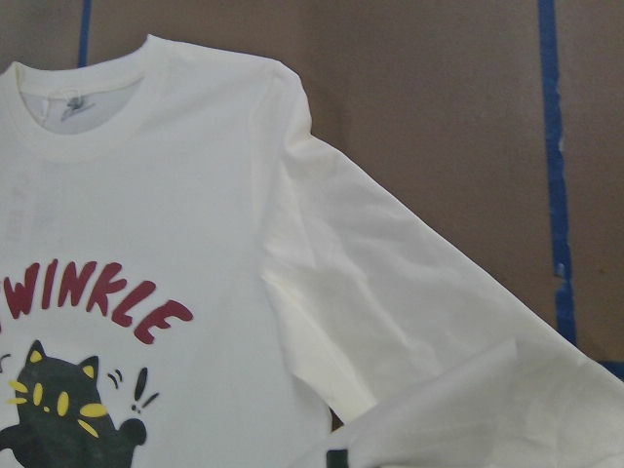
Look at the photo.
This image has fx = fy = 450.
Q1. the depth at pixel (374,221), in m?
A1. 0.320

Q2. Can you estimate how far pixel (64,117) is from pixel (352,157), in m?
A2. 0.290

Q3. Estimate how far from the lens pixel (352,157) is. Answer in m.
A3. 0.333

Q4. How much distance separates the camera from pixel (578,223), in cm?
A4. 28.0

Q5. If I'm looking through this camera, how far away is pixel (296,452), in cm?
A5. 31.2

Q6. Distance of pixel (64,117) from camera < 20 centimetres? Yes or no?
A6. No

